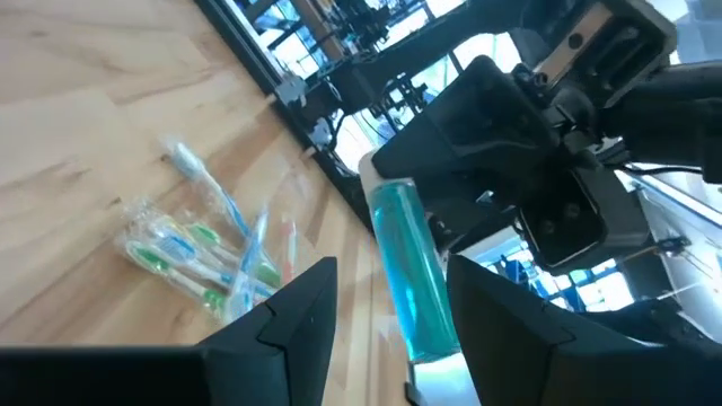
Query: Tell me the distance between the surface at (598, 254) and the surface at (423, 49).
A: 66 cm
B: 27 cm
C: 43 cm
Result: C
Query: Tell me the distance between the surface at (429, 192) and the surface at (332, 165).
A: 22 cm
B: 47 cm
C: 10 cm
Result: B
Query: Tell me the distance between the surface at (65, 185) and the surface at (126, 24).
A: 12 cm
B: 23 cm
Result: B
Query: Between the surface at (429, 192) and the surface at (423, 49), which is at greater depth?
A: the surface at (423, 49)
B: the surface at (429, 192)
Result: A
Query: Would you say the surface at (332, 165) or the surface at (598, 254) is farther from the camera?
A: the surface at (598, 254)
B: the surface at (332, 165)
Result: B
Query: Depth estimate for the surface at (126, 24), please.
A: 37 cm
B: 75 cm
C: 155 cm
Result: A
